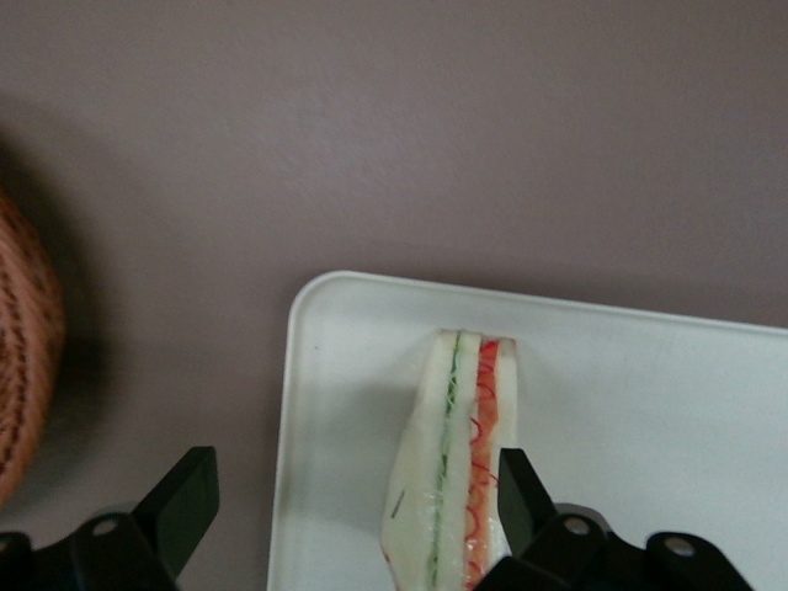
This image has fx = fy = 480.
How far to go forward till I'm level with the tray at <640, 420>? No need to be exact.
13 cm
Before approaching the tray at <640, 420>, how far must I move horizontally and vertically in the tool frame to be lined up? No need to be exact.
17 cm to the right, 5 cm down
